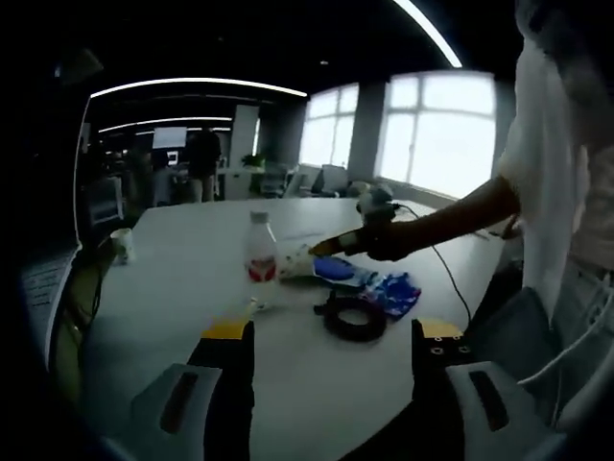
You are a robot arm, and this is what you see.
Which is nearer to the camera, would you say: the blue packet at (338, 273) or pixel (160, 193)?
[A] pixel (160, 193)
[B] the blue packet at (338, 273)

B

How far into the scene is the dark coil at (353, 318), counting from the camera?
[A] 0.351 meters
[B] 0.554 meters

A

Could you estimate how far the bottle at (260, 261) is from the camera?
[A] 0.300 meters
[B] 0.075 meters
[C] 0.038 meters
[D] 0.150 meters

A

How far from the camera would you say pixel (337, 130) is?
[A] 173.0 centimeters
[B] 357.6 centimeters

B

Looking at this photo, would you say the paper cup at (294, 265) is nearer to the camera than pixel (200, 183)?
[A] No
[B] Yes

B

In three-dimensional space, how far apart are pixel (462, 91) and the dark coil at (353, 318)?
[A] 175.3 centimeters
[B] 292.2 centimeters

B

